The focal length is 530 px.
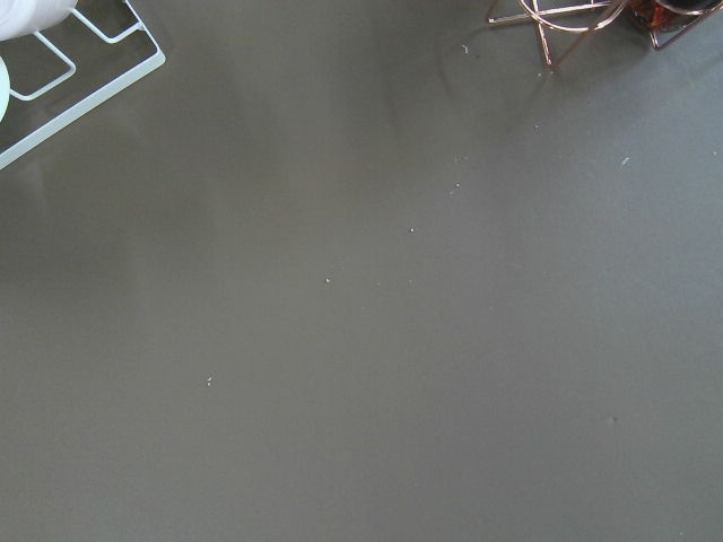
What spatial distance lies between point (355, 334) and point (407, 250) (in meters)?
0.074

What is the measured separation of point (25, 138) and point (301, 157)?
19.4 centimetres

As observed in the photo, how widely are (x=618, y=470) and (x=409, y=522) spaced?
161mm

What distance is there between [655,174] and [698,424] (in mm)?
193

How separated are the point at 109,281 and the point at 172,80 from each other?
0.508 feet

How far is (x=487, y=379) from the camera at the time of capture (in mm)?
388

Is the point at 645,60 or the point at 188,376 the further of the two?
the point at 645,60

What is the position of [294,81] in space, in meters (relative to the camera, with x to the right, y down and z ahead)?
(-0.051, -0.144, 0.394)

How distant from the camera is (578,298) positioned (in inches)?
15.60

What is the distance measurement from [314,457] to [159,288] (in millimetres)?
166

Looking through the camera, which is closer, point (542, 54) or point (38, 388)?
point (38, 388)

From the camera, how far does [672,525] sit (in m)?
0.391

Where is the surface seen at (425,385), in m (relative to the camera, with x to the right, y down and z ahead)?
(0.046, 0.082, 0.385)

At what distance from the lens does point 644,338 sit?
1.304 feet

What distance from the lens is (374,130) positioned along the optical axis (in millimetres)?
396

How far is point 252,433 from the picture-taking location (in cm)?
37.8

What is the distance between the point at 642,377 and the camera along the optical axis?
395 mm

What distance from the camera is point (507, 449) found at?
0.386m

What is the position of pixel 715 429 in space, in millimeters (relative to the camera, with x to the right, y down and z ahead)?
(269, 118, 397)

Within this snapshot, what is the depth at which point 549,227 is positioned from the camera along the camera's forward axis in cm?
39.9

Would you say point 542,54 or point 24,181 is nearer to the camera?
point 24,181
